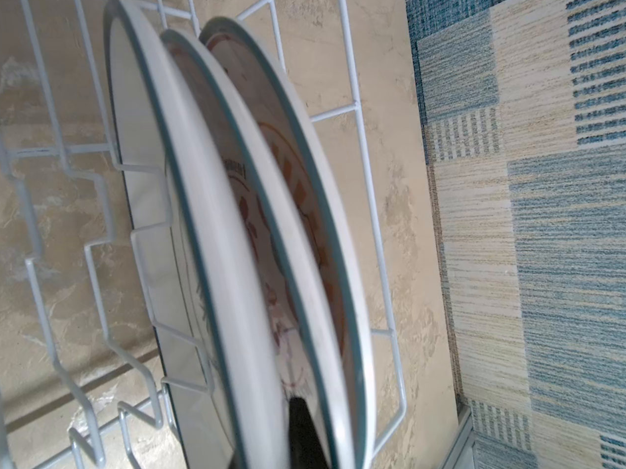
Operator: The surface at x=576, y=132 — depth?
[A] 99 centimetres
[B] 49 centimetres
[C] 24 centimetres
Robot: [B] 49 centimetres
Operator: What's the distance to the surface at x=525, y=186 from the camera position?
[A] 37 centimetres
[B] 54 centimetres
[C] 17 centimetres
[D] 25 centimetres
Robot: [B] 54 centimetres
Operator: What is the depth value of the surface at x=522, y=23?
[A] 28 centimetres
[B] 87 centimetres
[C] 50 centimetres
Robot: [C] 50 centimetres
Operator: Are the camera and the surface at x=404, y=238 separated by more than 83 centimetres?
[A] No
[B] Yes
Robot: [A] No
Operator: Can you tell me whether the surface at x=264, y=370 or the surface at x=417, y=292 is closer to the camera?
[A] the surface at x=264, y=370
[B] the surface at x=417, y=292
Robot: [A] the surface at x=264, y=370
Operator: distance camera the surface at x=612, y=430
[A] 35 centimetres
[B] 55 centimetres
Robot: [B] 55 centimetres
